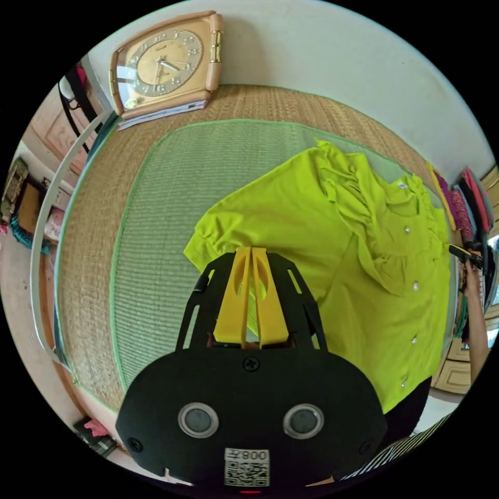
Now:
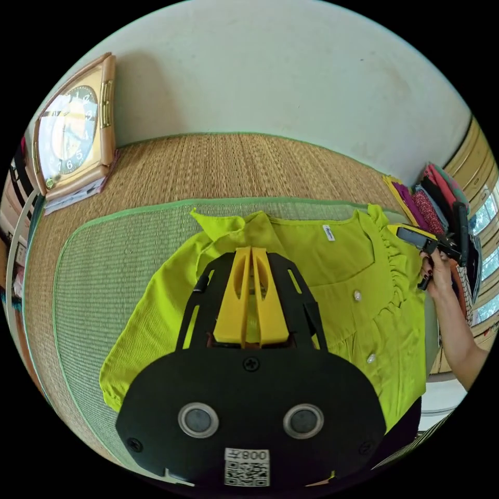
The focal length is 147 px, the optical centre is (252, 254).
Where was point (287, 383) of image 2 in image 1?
on the gripper
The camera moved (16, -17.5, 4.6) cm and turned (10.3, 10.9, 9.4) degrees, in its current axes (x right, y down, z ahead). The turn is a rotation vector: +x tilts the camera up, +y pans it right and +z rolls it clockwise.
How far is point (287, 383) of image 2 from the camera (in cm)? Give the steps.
In image 1: it moves with the camera, so can't triangulate
Depth ≈ 4.0 cm
